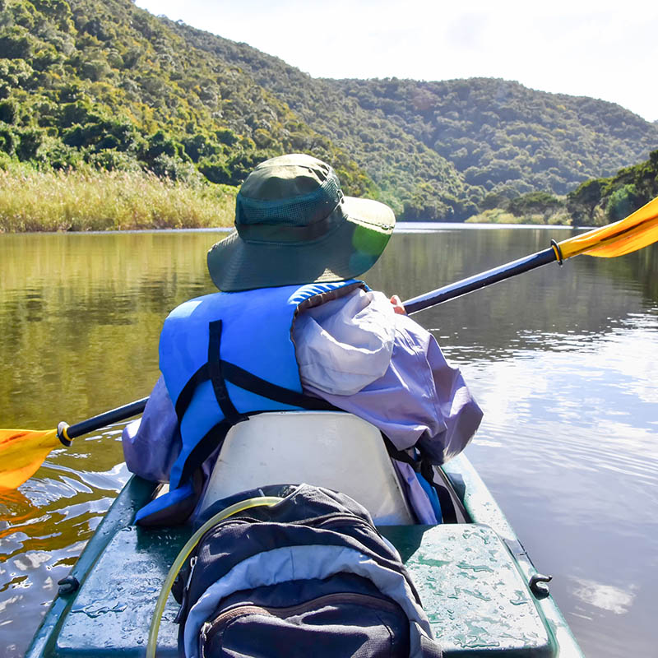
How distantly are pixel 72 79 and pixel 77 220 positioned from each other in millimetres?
31688

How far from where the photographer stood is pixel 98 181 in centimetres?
1972

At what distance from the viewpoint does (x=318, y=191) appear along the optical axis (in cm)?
171

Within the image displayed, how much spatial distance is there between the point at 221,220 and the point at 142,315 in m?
15.2

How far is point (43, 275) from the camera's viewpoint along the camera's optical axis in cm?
1091

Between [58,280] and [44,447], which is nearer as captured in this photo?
[44,447]

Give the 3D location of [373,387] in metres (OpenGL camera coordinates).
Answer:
(0.09, -0.12, -1.54)

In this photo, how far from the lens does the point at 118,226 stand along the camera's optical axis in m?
20.0

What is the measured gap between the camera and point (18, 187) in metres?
17.4

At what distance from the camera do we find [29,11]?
53.7 meters

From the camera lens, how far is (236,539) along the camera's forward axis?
1188 mm

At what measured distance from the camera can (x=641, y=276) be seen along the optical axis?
12711 millimetres

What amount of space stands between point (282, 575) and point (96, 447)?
9.79ft

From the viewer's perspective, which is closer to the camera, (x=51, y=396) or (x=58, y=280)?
(x=51, y=396)

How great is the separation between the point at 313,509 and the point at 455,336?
20.0 feet

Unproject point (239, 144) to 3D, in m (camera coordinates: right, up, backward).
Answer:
(-6.21, 12.86, -51.94)

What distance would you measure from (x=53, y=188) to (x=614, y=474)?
17.2m

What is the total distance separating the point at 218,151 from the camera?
4062cm

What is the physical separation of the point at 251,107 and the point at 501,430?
69310mm

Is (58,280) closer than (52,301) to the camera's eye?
No

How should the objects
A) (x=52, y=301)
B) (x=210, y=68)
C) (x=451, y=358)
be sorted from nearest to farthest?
(x=451, y=358), (x=52, y=301), (x=210, y=68)

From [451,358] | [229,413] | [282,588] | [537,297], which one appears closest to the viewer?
[282,588]

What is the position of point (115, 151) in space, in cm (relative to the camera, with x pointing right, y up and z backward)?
(-854, 709, -2983)
